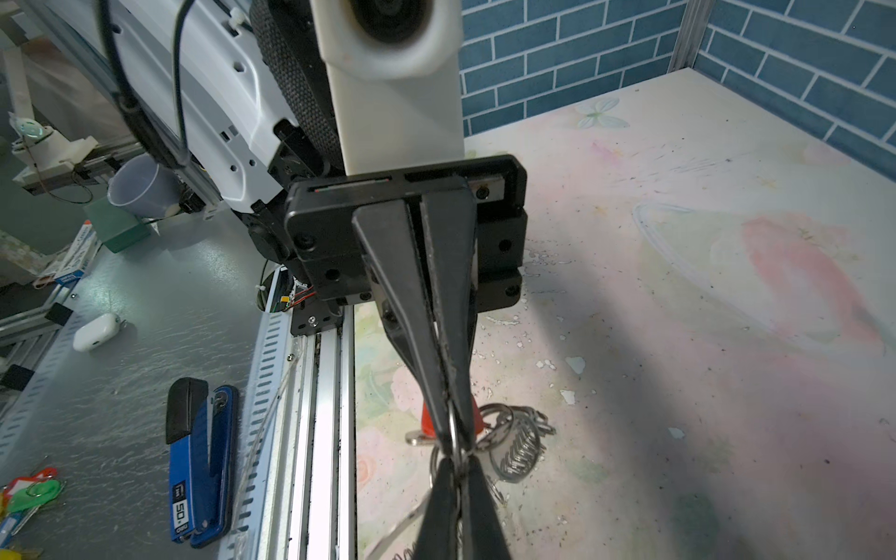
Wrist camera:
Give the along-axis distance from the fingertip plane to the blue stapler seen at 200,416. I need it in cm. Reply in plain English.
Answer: The gripper's remaining advance to be level with the blue stapler seen at 200,416 is 18.5 cm.
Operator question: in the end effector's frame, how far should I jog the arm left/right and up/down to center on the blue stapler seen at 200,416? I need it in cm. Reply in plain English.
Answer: The sideways and vertical offset from the gripper's axis to the blue stapler seen at 200,416 is 27.8 cm left and 18.1 cm down.
